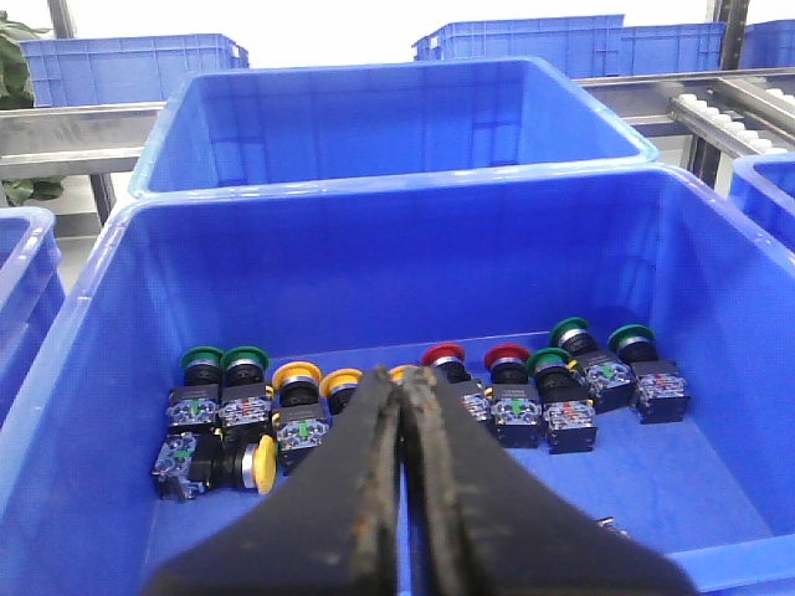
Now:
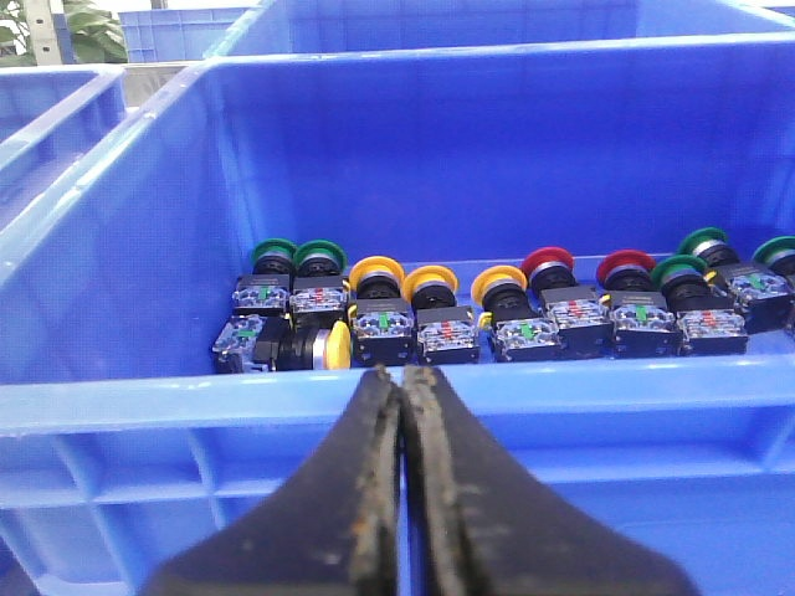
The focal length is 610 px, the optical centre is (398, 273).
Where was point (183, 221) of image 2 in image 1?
[120, 371]
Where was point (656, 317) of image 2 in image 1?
[528, 409]
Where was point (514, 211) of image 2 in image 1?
[415, 307]
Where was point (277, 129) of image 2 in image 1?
[200, 255]
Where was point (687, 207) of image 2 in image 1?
[557, 297]
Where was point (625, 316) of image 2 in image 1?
[504, 409]
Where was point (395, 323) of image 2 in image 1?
[314, 430]
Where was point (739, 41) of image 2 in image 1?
[589, 172]
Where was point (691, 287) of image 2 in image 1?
[556, 377]
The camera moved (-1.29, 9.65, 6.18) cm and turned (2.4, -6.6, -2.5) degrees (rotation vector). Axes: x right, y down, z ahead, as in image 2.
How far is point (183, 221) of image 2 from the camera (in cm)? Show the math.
Match in image 1: (120, 371)
Lens distortion: small
With the camera's turn undone = (120, 371) rotated by (-2.4, 6.6, 2.5) degrees = (195, 382)
Parallax in y = 382 − 221 = 161 px
Pixels from centre = 382 − 273 = 109 px
Depth = (focal length × move down − pixels from centre × move ahead) / parallax = (610 × 9.65 − 109 × 6.18) / 161 = (5886.5 − 673.62) / 161 = 5212.88 / 161 = 32.4 cm
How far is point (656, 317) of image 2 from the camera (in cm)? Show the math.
Match in image 1: (528, 409)
Lens distortion: small
With the camera's turn undone = (528, 409) rotated by (-2.4, 6.6, 2.5) degrees = (598, 448)
Parallax in y = 448 − 317 = 131 px
Pixels from centre = 448 − 273 = 175 px
Depth = (focal length × move down − pixels from centre × move ahead) / parallax = (610 × 9.65 − 175 × 6.18) / 131 = (5886.5 − 1081.5) / 131 = 4805 / 131 = 36.7 cm
